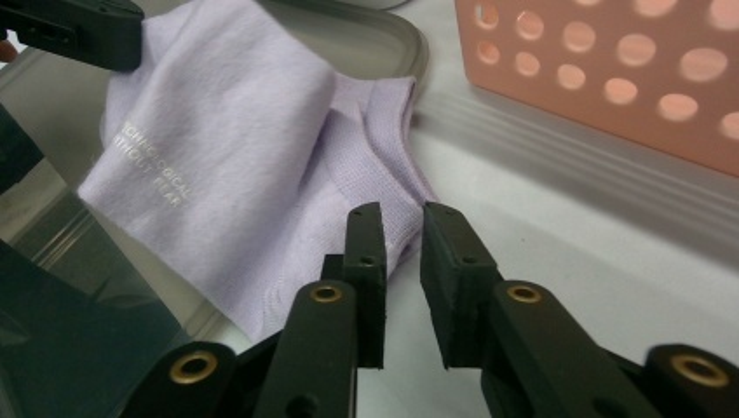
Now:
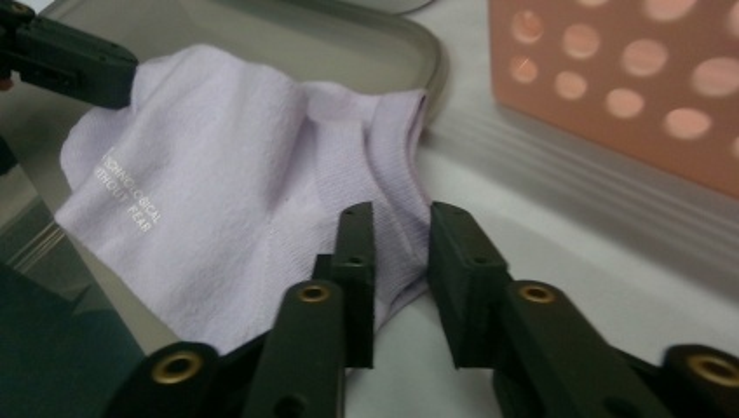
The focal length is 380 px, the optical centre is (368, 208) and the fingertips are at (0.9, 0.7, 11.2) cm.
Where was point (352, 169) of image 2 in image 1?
[354, 145]
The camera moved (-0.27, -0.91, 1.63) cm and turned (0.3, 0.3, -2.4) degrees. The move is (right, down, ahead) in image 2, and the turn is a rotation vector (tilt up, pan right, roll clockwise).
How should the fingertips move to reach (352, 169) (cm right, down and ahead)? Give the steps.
Match in image 1: (354, 145)
Lens distortion: small
Without the rotation = (354, 145) rotated by (-0.3, -0.3, 2.4) degrees = (355, 146)
Disparity in y = 146 - 169 = -23 px
Pixels from centre = 146 - 208 = -62 px
Depth = (focal length · move down - pixels from centre · move ahead) / disparity = (380 · (-0.91) - (-62) · 1.63) / (-23) = (-345.8 - (-101.06)) / (-23) = -244.74 / (-23) = 10.6 cm
Right of the camera = (x - centre x) · depth / focal length = (352 - 368) · 10.6 / 380 = -0.4 cm
Down from the camera = (y - centre y) · depth / focal length = (169 - 208) · 10.6 / 380 = -1.1 cm
From the fingertips = (right, down, depth) - fingertips = (-0.4, -1.1, 10.6) - (0.9, 0.7, 11.2) = (-1.3, -1.8, -0.6) cm
Between the fingers? no
